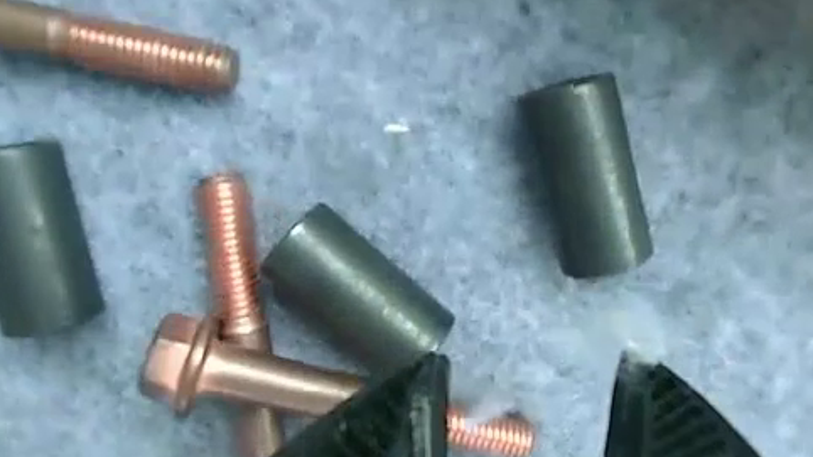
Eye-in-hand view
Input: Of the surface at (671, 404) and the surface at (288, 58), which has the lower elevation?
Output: It's the surface at (288, 58).
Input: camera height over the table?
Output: It's 5.7 in up.
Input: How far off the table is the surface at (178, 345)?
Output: Its height is 0.9 in.
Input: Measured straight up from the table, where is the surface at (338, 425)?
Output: Its height is 1.9 in.
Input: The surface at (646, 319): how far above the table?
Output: It's 0.0 in up.
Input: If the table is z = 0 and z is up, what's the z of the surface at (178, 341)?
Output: Its height is 0.9 in.
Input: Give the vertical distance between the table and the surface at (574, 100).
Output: Its height is 0.6 in.
